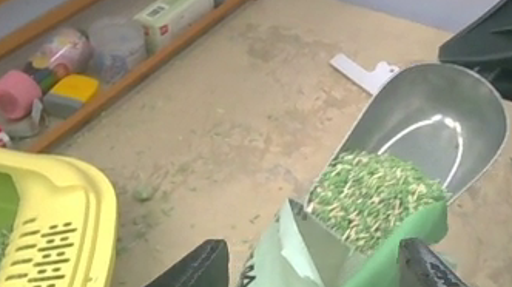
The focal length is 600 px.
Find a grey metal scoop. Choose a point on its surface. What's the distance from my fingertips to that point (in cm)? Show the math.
Where the fingertips would meet: pixel (312, 253), depth ≈ 14.8 cm
Grey metal scoop: pixel (435, 116), depth ≈ 38.0 cm
Ahead = object depth - fingertip depth = 38.0 - 14.8 = 23.2 cm
Right of the fingertips ≈ 6.5 cm
Down from the fingertips ≈ -4.7 cm
Straight-line distance = √(ahead² + right² + down²) = √(23.2² + 6.5² + (-4.7)²) = 24.5 cm
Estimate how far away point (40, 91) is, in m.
0.628
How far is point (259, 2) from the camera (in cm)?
84.8
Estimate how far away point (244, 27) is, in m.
0.799
